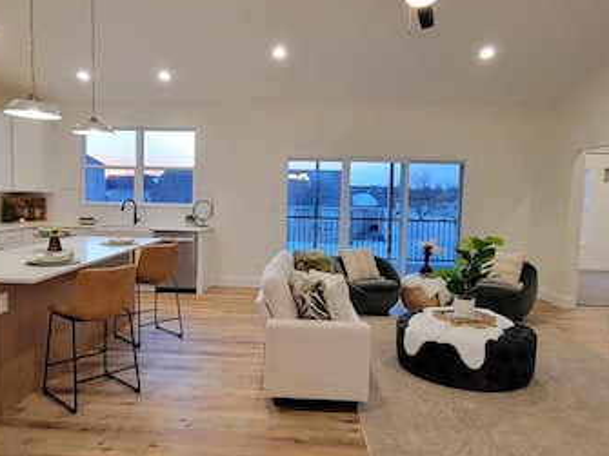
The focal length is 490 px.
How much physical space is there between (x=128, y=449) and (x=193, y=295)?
12.4ft

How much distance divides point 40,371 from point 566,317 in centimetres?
555

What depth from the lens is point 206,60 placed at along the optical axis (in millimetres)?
5764

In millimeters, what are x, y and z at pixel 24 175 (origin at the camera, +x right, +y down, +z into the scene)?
(-3799, -714, 6309)

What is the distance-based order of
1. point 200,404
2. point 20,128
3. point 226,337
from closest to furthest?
point 200,404, point 226,337, point 20,128

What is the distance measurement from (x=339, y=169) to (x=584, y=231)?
211 inches

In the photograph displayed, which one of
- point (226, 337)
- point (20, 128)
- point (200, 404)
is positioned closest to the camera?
point (200, 404)

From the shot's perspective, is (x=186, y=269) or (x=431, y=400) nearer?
(x=431, y=400)

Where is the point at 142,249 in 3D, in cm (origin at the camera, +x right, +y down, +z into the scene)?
(-141, 19, 412)

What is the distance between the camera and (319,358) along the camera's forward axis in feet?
10.1

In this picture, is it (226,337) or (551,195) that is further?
(551,195)

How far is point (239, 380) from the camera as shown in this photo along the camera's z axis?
356 centimetres

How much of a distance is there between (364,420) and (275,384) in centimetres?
58

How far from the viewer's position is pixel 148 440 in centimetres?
266

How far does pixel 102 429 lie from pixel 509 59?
553 centimetres

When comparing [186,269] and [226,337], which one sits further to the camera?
[186,269]

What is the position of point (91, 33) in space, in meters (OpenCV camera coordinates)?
(-2.35, -2.14, 5.19)

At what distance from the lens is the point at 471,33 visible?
17.3 ft

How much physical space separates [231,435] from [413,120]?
17.2 feet

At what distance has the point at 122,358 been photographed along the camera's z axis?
3.89 m

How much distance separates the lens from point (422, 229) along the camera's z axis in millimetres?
7184

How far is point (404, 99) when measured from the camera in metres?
6.65

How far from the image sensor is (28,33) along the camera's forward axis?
17.3 ft
